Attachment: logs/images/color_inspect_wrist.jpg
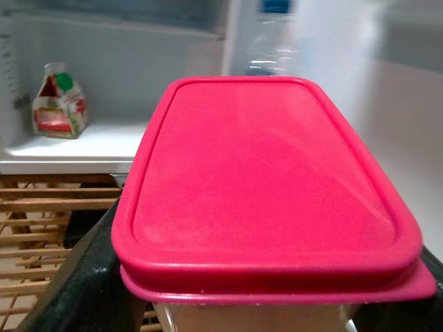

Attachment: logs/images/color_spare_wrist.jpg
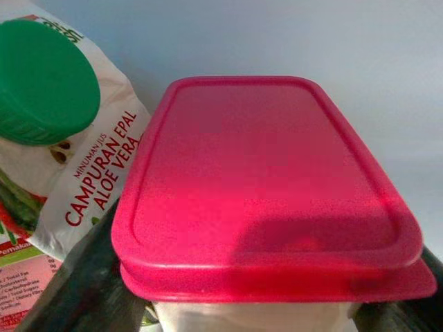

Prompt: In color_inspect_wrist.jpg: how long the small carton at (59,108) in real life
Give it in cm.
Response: My estimate is 12.4 cm.

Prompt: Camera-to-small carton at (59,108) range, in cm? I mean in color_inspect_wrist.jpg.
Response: Approximately 46.0 cm.

